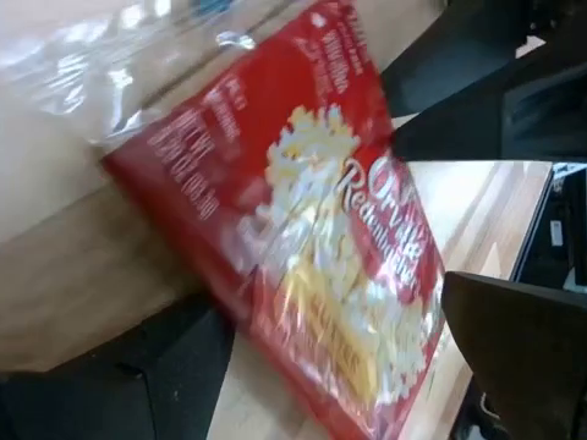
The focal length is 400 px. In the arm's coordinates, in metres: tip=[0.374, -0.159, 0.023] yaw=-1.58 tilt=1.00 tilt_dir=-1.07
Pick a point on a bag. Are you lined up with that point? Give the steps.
Bag: pixel (322, 245)
Where the gripper would land if lowered straight down: (313, 291)
Error right in the image ≈ 0.002 m
Error up in the image ≈ 0.013 m
Image right, in the arm's axes = (cos(yaw), sin(yaw)) = (cos(-1.58), sin(-1.58)) = (-0.009, -1.000)
Image up, in the arm's axes = (-sin(yaw), cos(yaw)) = (1.000, -0.009)
Move = error right × image right + error up × image up = 0.002 × (-0.009, -1.000) + 0.013 × (1.000, -0.009) = (0.013, -0.002) m
New position = tip + move = (0.374, -0.159) + (0.013, -0.002) = (0.387, -0.161) m
Length of the move = √(0.013² + (-0.002)²) = 0.013 m
Lined up (within 0.02 m)? 0.013 < 0.02, so yes
